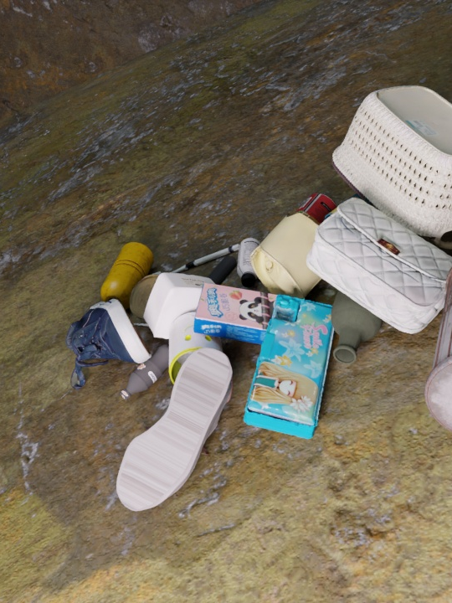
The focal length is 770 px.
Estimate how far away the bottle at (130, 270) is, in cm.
148.0
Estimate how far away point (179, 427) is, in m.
0.996
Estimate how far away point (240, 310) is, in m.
1.131
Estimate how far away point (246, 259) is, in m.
1.315
